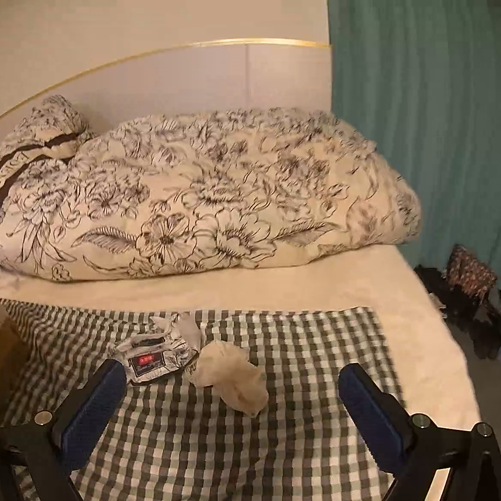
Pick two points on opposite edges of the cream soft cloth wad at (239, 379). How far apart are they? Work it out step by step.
True span ≈ 8.4 cm
Edges: (199, 355), (268, 397)
Span in the image = √((268 - 199)² + (397 - 355)²) = 81 px
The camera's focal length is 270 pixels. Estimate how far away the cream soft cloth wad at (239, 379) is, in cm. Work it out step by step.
Depth = focal length × true span / span in the image = 270 × 8.4 / 81 = 28.0 cm
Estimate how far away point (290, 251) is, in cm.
45.1
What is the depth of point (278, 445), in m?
0.227
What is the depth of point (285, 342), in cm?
33.0
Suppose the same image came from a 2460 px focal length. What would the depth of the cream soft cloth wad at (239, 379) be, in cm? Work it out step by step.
Depth = focal length × true span / span in the image = 2460 × 8.4 / 81 = 255.1 cm
